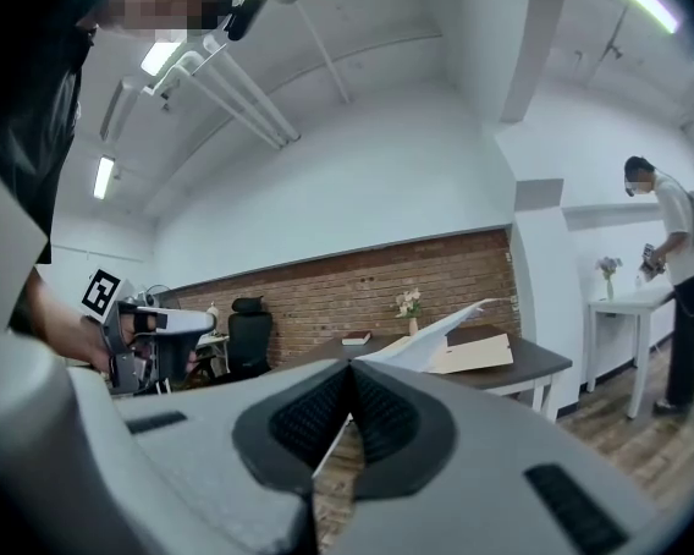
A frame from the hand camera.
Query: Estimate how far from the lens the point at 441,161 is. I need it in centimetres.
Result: Close to 115.0 centimetres.
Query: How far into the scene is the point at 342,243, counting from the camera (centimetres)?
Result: Its depth is about 137.2 centimetres.
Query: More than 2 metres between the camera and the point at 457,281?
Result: no
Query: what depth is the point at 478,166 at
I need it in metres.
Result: I'd estimate 1.047 metres.
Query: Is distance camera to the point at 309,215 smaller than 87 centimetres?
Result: no
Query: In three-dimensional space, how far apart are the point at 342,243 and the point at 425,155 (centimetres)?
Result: 95.9 centimetres
